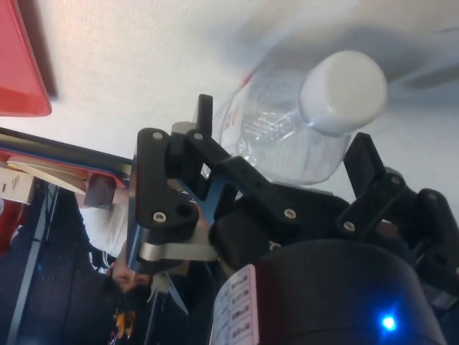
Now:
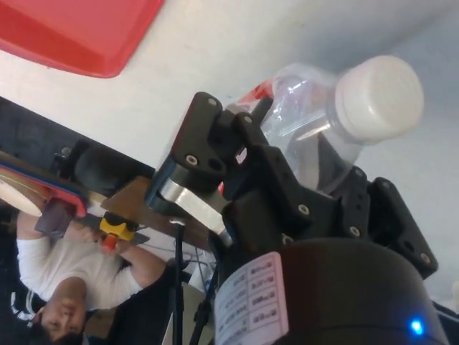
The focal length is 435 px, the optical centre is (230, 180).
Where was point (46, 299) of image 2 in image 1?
[115, 255]
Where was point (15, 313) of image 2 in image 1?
[96, 268]
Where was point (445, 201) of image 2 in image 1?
[433, 181]
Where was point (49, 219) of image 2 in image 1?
[93, 195]
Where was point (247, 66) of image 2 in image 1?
[162, 95]
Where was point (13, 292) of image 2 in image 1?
[90, 252]
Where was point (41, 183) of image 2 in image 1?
[75, 166]
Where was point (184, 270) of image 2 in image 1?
hidden
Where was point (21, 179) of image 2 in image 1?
[57, 165]
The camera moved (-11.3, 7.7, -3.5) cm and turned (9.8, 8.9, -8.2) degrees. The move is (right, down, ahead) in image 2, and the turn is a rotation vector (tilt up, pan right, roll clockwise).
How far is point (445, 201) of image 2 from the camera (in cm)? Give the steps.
Match in image 1: (433, 181)
Lens distortion: small
With the camera's turn undone = (433, 181) rotated by (-9.8, -8.9, 8.2) degrees = (352, 277)
Disparity in x = 352 - 445 = -93 px
Pixels from centre = 352 - 230 = 122 px
Depth = (focal length * move right - pixels from centre * move ahead) / disparity = (435 * (-11.3) - 122 * (-3.5)) / (-93) = (-4915.5 - (-427)) / (-93) = -4488.5 / (-93) = 48.3 cm
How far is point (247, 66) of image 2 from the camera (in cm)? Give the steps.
Match in image 1: (162, 95)
Lens distortion: small
With the camera's turn undone = (162, 95) rotated by (-9.8, -8.9, 8.2) degrees = (101, 155)
Disparity in x = 101 - 247 = -146 px
Pixels from centre = 101 - 230 = -129 px
Depth = (focal length * move right - pixels from centre * move ahead) / disparity = (435 * (-11.3) - (-129) * (-3.5)) / (-146) = (-4915.5 - 451.5) / (-146) = -5367 / (-146) = 36.8 cm
